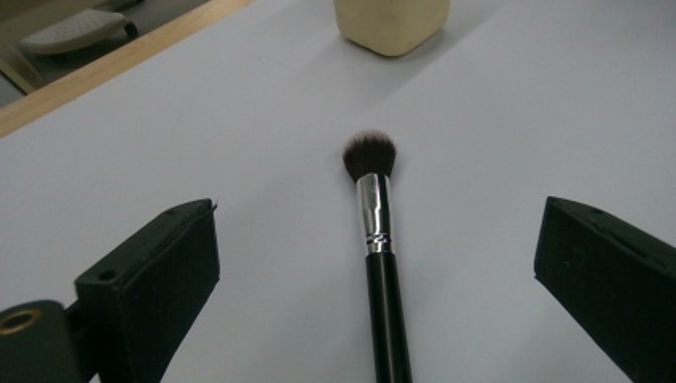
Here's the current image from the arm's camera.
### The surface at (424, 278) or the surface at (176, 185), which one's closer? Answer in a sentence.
Depth-wise, of the surface at (176, 185) and the surface at (424, 278), the nearer is the surface at (424, 278).

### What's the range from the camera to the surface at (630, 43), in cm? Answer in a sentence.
The range from the camera to the surface at (630, 43) is 27.6 centimeters.

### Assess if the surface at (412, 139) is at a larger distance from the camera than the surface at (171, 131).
Nope

